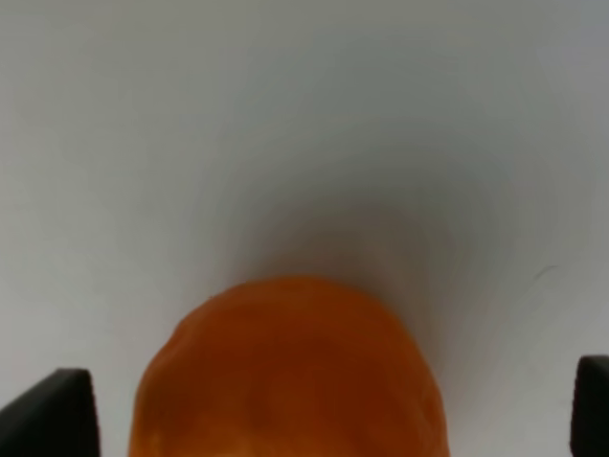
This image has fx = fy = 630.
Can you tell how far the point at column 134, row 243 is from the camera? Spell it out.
Seventeen centimetres.
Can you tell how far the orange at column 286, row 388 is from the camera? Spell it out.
Twelve centimetres.
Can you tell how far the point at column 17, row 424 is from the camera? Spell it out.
Ten centimetres.
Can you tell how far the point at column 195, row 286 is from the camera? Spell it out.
Seventeen centimetres.
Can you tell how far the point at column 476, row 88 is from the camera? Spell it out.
Fifteen centimetres.
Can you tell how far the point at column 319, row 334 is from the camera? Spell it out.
Twelve centimetres.
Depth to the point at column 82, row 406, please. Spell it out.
Eleven centimetres.
